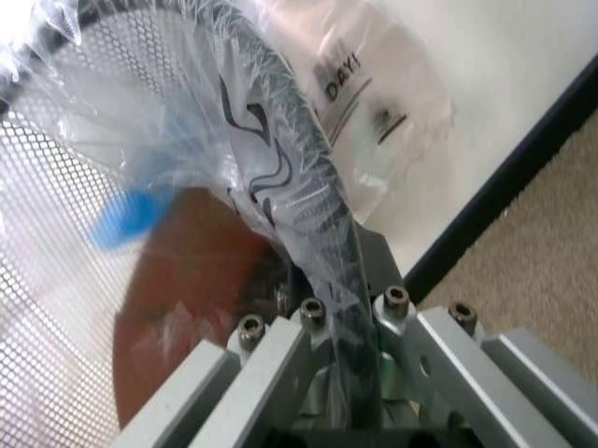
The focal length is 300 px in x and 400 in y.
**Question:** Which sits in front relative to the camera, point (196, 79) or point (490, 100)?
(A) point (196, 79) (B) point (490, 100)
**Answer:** A

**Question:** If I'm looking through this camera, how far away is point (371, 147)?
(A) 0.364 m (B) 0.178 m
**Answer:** A

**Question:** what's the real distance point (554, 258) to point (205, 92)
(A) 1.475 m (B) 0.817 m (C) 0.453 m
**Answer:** C

